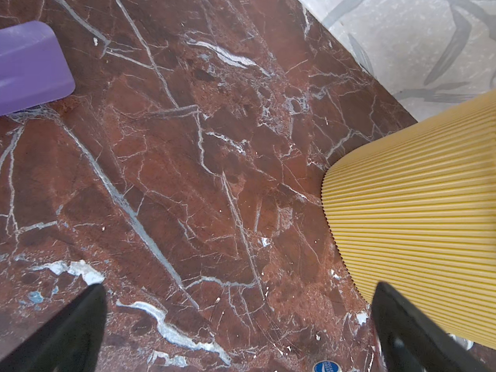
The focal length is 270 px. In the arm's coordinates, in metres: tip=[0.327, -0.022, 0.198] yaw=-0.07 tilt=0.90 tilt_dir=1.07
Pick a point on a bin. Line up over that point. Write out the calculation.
Bin: at (436, 199)
Going straight down, the gripper lands at: (143, 266)
Offset right in the image ≈ 0.218 m
Offset up in the image ≈ 0.050 m
Image right, in the arm's axes = (cos(yaw), sin(yaw)) = (cos(-0.07), sin(-0.07)) = (0.998, -0.070)
Image up, in the arm's axes = (-sin(yaw), cos(yaw)) = (0.070, 0.998)
Move = offset right × image right + offset up × image up = 0.218 × (0.998, -0.070) + 0.050 × (0.070, 0.998) = (0.221, 0.035) m
New position = tip + move = (0.327, -0.022) + (0.221, 0.035) = (0.548, 0.013) m
Length of the move = √(0.221² + 0.035²) = 0.224 m
Lined up before the move (within 0.02 m)? 0.224 ≥ 0.02, so no
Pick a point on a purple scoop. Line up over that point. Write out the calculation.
Purple scoop: at (4, 71)
Going straight down, the gripper lands at: (143, 266)
Offset right in the image ≈ -0.131 m
Offset up in the image ≈ 0.149 m
Image right, in the arm's axes = (cos(yaw), sin(yaw)) = (cos(-0.07), sin(-0.07)) = (0.998, -0.070)
Image up, in the arm's axes = (-sin(yaw), cos(yaw)) = (0.070, 0.998)
Move = offset right × image right + offset up × image up = -0.131 × (0.998, -0.070) + 0.149 × (0.070, 0.998) = (-0.120, 0.158) m
New position = tip + move = (0.327, -0.022) + (-0.120, 0.158) = (0.207, 0.136) m
Length of the move = √((-0.120)² + 0.158²) = 0.198 m
Lined up before the move (within 0.02 m)? 0.198 ≥ 0.02, so no
